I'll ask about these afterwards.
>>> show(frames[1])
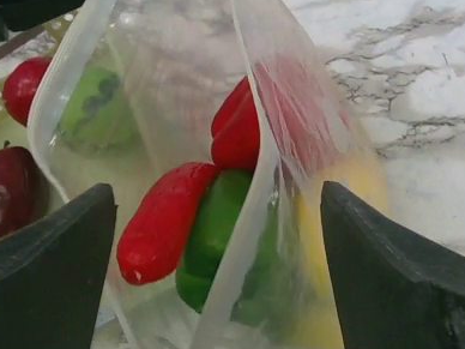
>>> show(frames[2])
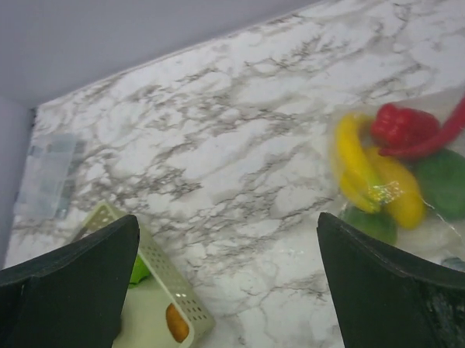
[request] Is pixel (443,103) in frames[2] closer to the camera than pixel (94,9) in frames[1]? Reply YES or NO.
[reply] NO.
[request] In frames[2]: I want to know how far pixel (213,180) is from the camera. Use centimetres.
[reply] 55.7
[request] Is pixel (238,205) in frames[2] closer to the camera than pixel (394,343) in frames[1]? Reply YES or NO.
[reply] NO.
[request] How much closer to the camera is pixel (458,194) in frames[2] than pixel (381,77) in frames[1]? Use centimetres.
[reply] 6.2
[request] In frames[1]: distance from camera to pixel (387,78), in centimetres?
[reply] 39.1
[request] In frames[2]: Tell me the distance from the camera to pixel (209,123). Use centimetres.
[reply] 60.1
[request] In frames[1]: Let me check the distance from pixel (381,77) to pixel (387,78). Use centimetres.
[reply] 0.5
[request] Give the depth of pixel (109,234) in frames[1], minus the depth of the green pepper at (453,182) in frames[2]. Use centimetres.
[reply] -19.7
